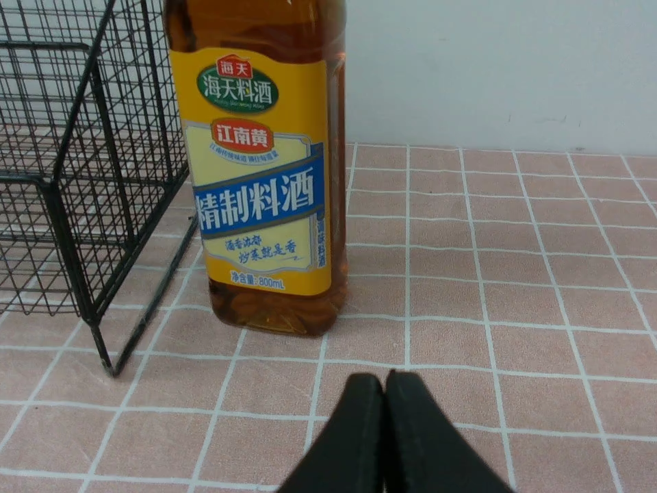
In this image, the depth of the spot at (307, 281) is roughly 34.7 centimetres.
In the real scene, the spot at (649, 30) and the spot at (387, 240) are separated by 27.2 centimetres, point to point.
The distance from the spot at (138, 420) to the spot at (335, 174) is 16.6 centimetres.
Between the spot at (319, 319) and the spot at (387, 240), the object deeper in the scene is the spot at (387, 240).
